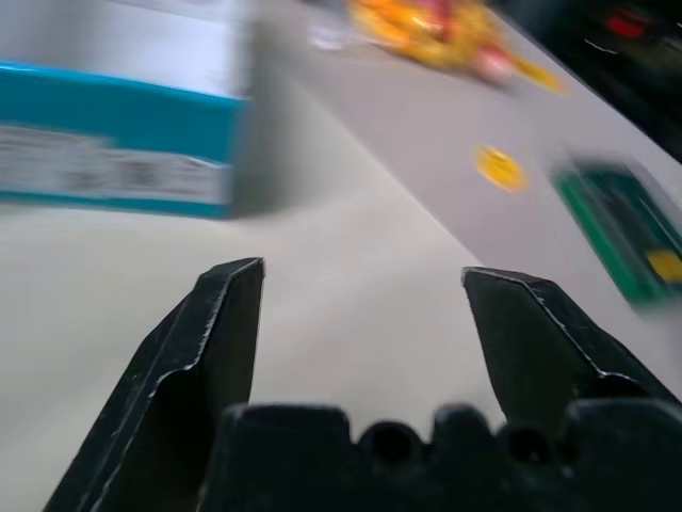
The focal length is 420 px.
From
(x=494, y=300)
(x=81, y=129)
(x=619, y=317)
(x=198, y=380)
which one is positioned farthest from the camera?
(x=619, y=317)

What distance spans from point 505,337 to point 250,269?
0.176ft

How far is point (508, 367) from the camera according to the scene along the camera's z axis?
8.4cm

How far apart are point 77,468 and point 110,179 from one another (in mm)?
170

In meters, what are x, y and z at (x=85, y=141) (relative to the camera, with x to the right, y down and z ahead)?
(-0.105, -0.048, 0.176)

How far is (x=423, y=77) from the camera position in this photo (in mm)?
413

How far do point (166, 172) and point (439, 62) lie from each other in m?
0.337

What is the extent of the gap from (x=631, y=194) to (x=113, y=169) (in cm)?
41.4

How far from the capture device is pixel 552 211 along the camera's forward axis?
1.172ft

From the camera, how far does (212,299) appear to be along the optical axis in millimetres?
72

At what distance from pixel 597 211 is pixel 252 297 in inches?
13.93

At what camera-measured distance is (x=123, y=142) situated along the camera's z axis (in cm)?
17.9

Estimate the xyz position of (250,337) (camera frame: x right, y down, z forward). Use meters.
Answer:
(-0.018, 0.017, 0.090)

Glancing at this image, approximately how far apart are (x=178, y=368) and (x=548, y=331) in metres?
0.058

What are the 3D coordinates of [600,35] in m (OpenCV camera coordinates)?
(0.546, -0.455, 0.858)

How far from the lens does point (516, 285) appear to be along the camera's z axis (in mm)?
79

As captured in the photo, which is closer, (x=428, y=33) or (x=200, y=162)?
(x=200, y=162)

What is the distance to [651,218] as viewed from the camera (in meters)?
0.367

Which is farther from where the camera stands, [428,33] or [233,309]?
[428,33]

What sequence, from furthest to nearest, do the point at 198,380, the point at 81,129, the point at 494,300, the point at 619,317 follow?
1. the point at 619,317
2. the point at 81,129
3. the point at 494,300
4. the point at 198,380

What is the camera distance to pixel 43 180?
7.43 inches

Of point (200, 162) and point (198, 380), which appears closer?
point (198, 380)

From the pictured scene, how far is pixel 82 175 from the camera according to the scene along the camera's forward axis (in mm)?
190
